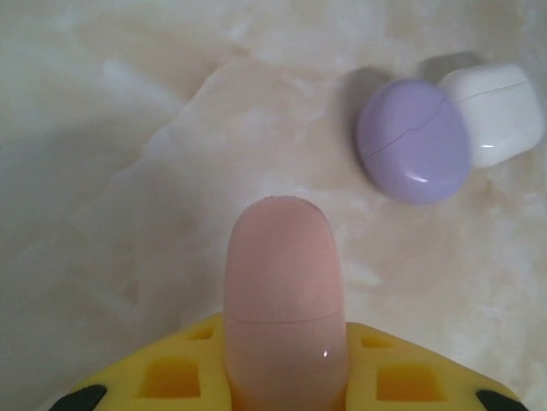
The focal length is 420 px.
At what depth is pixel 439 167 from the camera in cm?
15.1

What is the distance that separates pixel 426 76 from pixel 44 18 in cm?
15.3

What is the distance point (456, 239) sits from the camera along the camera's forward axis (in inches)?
6.88

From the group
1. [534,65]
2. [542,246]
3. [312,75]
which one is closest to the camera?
[312,75]

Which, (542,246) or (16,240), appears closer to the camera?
(16,240)

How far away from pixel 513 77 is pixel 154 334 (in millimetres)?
183

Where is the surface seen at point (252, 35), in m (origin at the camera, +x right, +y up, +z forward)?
(-0.008, 0.062, 0.151)

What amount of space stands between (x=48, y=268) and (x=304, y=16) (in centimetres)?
12.7

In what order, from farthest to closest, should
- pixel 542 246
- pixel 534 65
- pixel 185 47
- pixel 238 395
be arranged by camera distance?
1. pixel 534 65
2. pixel 542 246
3. pixel 185 47
4. pixel 238 395

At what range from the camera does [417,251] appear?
0.537 ft

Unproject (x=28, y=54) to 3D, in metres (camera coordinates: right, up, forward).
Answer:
(-0.067, 0.042, 0.116)

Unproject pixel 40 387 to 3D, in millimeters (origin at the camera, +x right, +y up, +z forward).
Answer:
(-55, -43, 101)

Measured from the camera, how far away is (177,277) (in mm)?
121

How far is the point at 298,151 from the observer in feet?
0.488

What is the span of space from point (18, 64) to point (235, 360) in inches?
3.98

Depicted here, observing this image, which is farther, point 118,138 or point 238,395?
point 118,138

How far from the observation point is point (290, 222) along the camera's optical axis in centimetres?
7.2

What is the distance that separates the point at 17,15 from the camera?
0.117 m

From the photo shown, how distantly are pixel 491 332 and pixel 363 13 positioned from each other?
146mm

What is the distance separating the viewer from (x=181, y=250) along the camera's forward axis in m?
0.123

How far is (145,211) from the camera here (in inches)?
4.76

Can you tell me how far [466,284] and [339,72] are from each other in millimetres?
101

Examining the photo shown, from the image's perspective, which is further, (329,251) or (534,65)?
(534,65)
